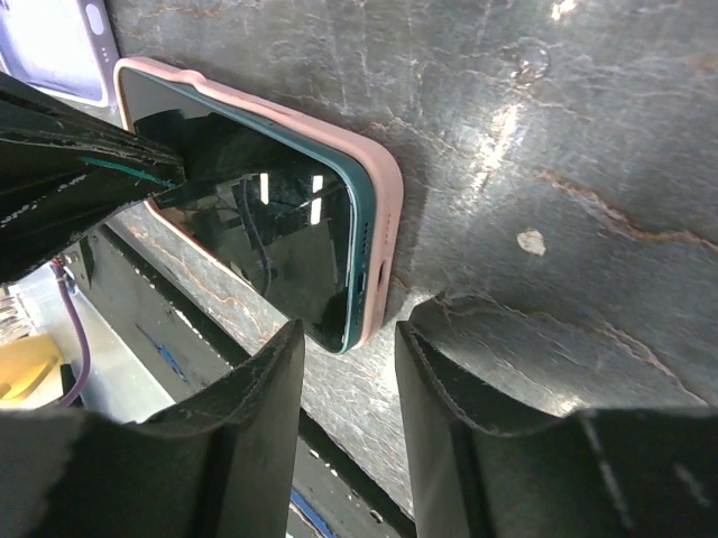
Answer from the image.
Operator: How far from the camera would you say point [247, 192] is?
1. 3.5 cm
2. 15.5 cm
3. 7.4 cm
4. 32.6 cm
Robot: 2
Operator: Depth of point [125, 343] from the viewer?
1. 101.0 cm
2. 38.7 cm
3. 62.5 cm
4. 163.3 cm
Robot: 2
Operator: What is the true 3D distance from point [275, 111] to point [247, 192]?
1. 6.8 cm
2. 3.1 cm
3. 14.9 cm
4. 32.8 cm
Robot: 2
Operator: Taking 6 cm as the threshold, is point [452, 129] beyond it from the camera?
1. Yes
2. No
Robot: 1
